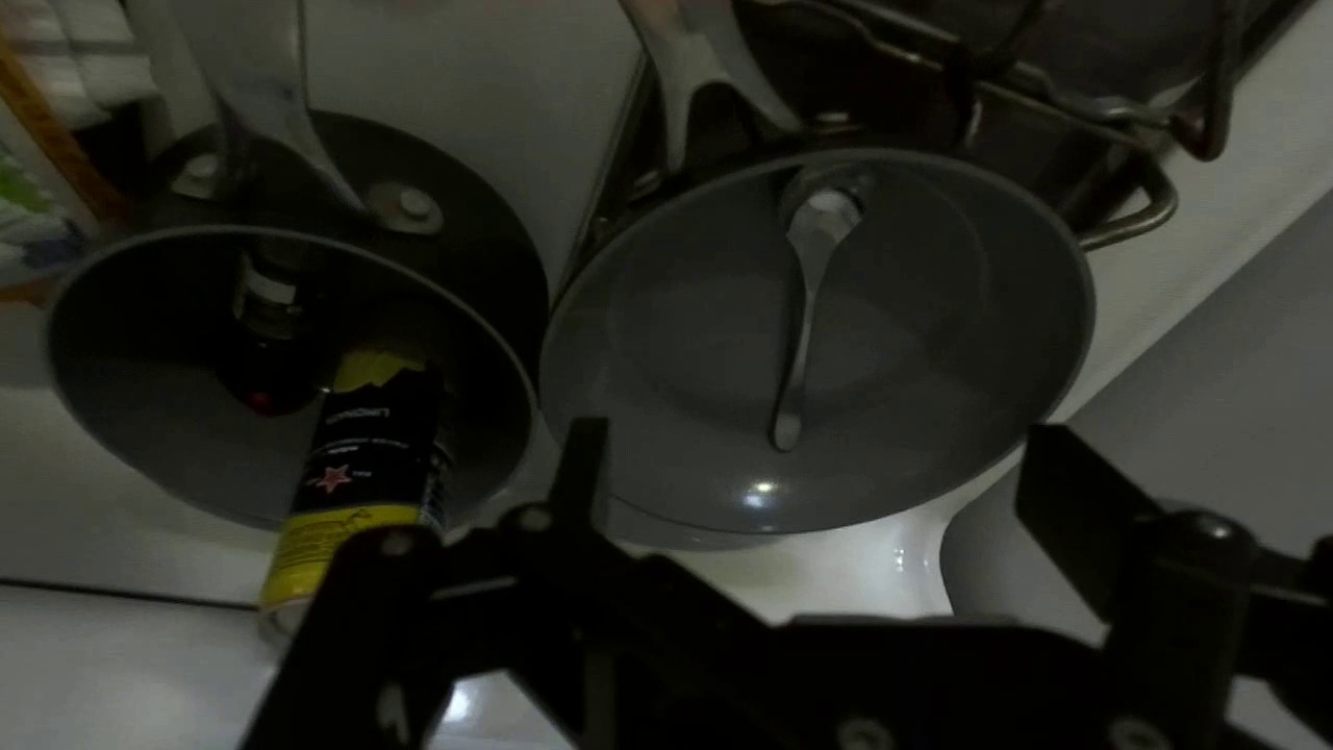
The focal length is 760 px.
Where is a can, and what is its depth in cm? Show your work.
Location: (381, 454)
Opposite edges: (300, 481), (444, 529)
Apparent size = √((444 − 300)² + (529 − 481)²) = 152 px
Actual size ≈ 5.4 cm
Depth = focal length × actual size / apparent size = 760 × 5.4 / 152 = 27.0 cm
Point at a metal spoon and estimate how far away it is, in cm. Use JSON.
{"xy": [826, 217], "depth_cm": 28.5}
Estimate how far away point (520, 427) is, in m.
0.306
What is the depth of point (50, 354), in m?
0.254
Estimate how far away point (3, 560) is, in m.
0.333
